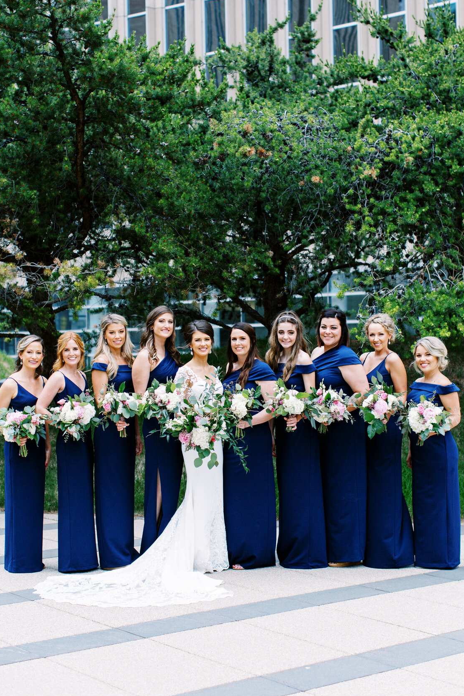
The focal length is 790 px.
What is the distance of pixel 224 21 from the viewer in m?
27.2

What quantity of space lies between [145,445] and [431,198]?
286 inches

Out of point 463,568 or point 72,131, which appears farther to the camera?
point 72,131

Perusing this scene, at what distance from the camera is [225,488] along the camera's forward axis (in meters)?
7.02

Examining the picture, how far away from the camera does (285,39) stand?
84.5 ft

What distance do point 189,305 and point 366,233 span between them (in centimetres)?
365

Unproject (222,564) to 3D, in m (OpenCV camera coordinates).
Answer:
(-0.08, 1.90, 6.93)

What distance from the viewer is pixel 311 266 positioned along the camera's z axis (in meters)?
14.3

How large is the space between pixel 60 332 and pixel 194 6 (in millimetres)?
16835

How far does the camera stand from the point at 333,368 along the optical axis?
7.01 meters

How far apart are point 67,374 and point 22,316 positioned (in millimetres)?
6822

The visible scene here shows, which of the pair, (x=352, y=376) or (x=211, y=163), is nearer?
(x=352, y=376)

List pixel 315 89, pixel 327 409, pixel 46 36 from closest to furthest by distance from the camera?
pixel 327 409, pixel 46 36, pixel 315 89

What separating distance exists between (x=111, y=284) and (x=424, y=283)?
15.8ft

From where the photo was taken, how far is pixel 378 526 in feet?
23.0

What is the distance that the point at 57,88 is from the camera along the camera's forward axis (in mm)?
12644

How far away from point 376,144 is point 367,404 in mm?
6773

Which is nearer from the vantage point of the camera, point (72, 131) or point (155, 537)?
point (155, 537)

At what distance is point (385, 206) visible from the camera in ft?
39.3

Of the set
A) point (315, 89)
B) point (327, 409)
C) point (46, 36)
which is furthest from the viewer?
point (315, 89)

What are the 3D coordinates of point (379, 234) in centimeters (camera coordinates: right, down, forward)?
(228, -174, 1218)

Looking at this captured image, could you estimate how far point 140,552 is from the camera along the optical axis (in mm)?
7079

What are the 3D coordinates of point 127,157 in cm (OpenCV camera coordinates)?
(-173, -315, 1299)
